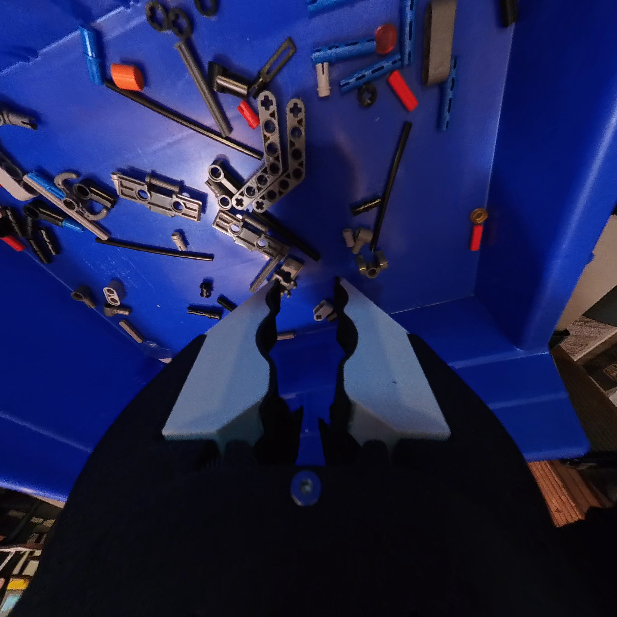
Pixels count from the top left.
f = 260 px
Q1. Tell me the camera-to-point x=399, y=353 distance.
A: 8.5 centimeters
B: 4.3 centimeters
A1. A

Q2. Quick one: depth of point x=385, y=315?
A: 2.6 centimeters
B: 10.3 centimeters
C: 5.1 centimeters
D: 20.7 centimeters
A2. B

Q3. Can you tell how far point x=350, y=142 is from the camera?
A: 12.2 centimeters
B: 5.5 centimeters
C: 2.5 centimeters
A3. A

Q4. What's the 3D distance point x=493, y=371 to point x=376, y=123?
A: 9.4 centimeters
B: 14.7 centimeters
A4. B

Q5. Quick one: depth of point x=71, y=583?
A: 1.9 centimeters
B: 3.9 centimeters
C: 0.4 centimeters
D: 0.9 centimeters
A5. B

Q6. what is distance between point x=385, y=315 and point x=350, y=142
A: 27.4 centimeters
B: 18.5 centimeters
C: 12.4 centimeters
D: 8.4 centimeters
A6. D

